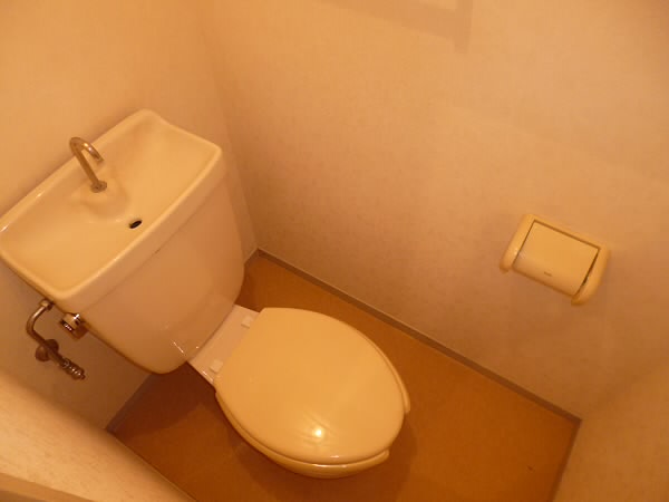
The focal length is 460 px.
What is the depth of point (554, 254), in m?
0.88
